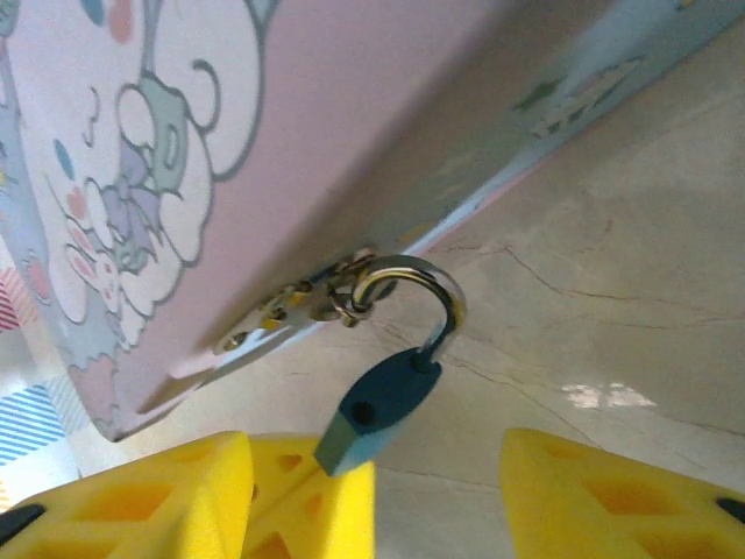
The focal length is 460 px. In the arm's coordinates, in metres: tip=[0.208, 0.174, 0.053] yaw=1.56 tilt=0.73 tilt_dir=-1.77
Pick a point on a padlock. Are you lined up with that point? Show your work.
Padlock: pixel (382, 398)
Where the gripper would land, going straight down: (483, 366)
Error right in the picture ≈ 0.000 m
Error up in the picture ≈ 0.012 m, ignoring height (the point only appears below the landing spot because of the viewpoint)
Picture right, in the arm's axes = (cos(yaw), sin(yaw)) = (cos(1.56), sin(1.56)) = (0.011, 1.000)
Picture up, in the arm's axes = (-sin(yaw), cos(yaw)) = (-1.000, 0.011)
Move = error right × picture right + error up × picture up = 0.000 × (0.011, 1.000) + 0.012 × (-1.000, 0.011) = (-0.012, 0.000) m
Goal = tip + move = (0.208, 0.174) + (-0.012, 0.000) = (0.196, 0.174) m
Length of the move = √((-0.012)² + 0.000²) = 0.012 m
Lined up (within 0.02 m)? 0.012 < 0.02, so yes
